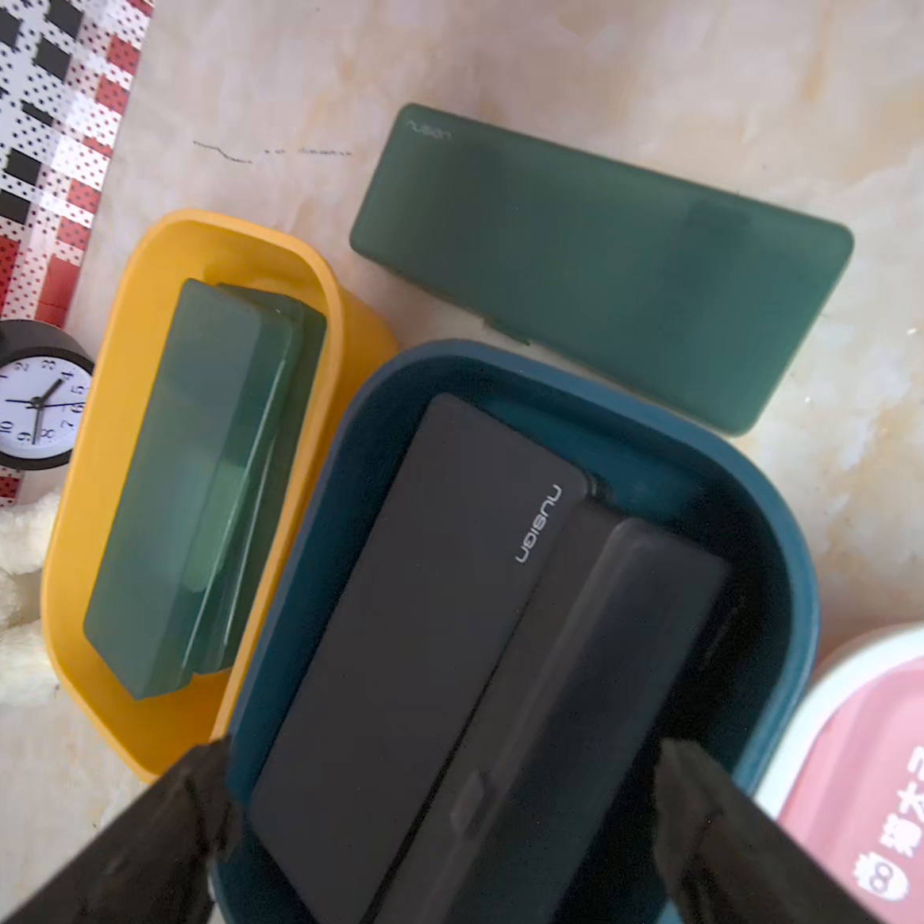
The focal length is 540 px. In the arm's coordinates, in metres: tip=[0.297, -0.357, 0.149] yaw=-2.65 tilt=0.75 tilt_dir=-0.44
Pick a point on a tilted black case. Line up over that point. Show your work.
Tilted black case: at (574, 702)
Spot straight below the gripper: (558, 676)
Offset right in the image: about 0.004 m
Offset up in the image: about -0.008 m
Image right, in the arm's axes = (cos(yaw), sin(yaw)) = (cos(-2.65), sin(-2.65)) = (-0.882, -0.472)
Image up, in the arm's axes = (-sin(yaw), cos(yaw)) = (0.472, -0.882)
Move = offset right * image right + offset up * image up = 0.004 * (-0.882, -0.472) + (-0.008) * (0.472, -0.882) = (-0.007, 0.005) m
Goal = tip + move = (0.297, -0.357) + (-0.007, 0.005) = (0.290, -0.352) m
Distance to move = sqrt((-0.007)^2 + 0.005^2) = 0.009 m
Lined up before moving (within 0.02 m)? 0.009 < 0.02, so yes
